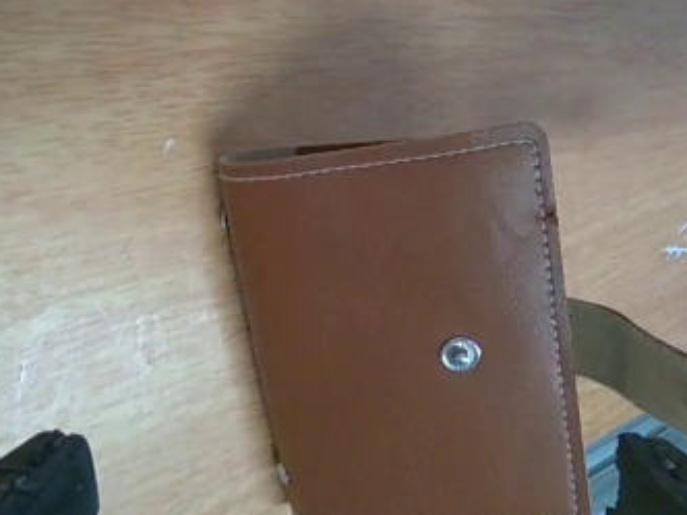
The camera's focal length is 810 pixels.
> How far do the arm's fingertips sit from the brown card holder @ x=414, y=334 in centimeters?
9.1 centimetres
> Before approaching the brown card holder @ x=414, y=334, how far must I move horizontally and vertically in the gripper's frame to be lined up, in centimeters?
right by 1.4 centimetres, down by 3.8 centimetres
